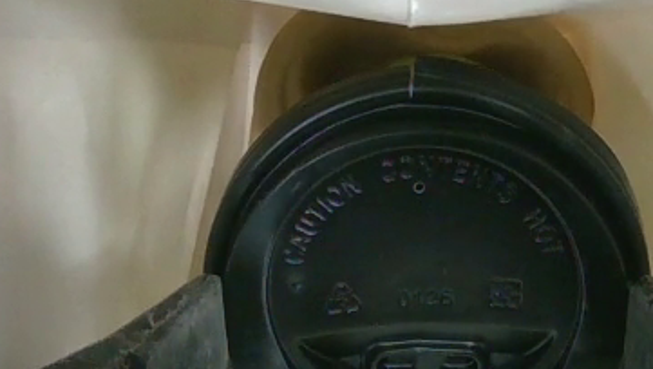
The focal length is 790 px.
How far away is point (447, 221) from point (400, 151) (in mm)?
16

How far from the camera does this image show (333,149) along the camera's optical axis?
0.134 meters

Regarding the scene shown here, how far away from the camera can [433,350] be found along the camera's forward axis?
14.7cm

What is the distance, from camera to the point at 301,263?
144 mm

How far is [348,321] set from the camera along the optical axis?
0.148 m

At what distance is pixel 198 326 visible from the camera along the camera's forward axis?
0.127 meters

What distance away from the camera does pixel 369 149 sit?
5.28 inches

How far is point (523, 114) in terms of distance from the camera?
13.2 centimetres

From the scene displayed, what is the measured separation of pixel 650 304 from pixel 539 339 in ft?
0.086

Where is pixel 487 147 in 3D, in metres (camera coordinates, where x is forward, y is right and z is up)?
(0.132, 0.028, 0.006)

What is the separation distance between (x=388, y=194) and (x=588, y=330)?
1.79 inches

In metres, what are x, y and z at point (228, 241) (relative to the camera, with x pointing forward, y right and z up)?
(0.144, -0.017, -0.010)

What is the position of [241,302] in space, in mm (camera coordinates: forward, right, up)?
(147, -15, -22)

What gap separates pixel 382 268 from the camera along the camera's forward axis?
0.471 ft

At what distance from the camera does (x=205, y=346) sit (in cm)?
13.1
